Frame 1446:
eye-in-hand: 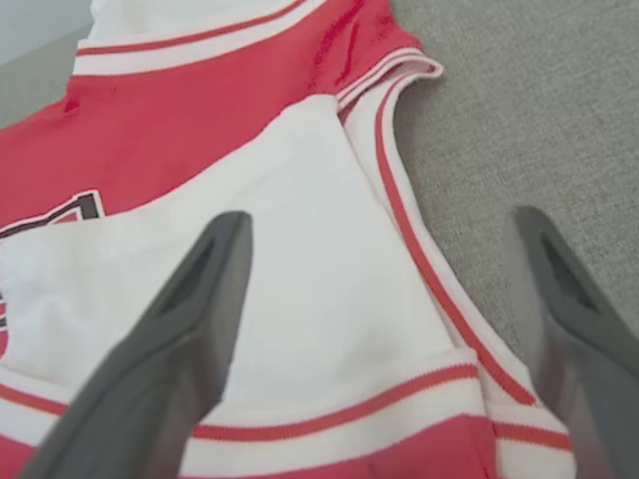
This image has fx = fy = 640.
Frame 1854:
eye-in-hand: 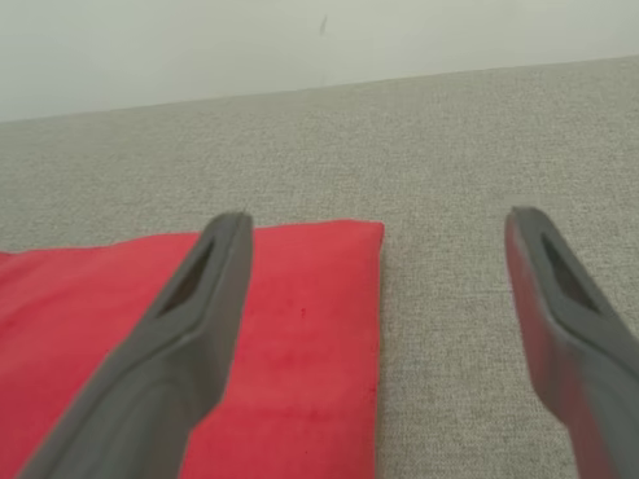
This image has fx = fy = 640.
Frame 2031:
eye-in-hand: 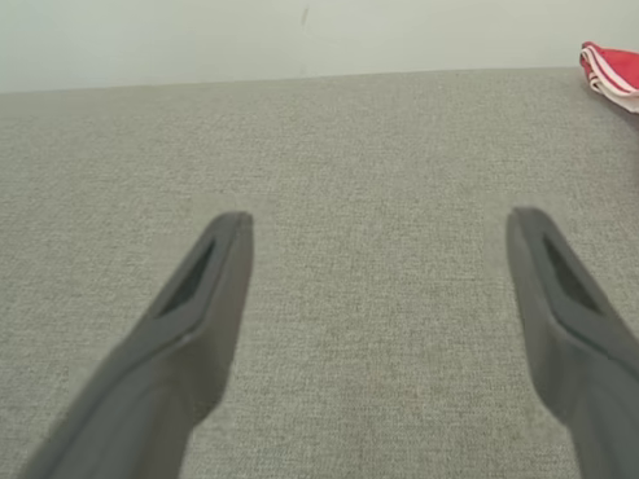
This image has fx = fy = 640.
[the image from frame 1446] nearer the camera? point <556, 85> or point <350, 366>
Should be point <350, 366>.
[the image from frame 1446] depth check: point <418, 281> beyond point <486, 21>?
no
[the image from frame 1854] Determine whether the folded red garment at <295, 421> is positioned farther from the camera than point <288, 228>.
no
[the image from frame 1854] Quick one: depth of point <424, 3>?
I'd say 591 mm.
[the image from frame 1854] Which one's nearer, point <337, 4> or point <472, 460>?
Point <472, 460> is closer.
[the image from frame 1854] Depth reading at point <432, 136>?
Looks like 371 mm.
